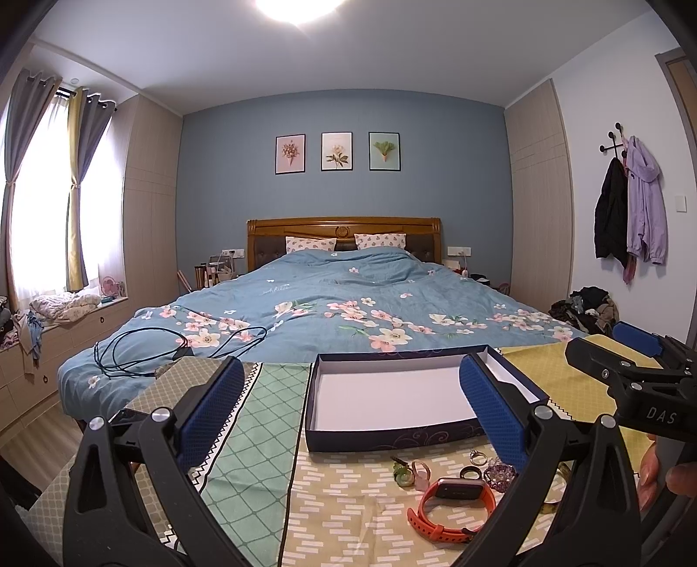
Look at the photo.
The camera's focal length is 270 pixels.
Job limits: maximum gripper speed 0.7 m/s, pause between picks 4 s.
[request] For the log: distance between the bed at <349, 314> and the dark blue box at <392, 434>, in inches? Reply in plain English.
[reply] Measured in 3D, the distance from the bed at <349, 314> to the dark blue box at <392, 434> is 23.9 inches.
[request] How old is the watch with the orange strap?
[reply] Can't tell from the photo.
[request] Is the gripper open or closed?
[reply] Open.
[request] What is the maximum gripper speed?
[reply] The maximum gripper speed is 0.7 m/s.
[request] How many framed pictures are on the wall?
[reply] Three.
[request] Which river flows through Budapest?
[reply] The Danube flows through Budapest.
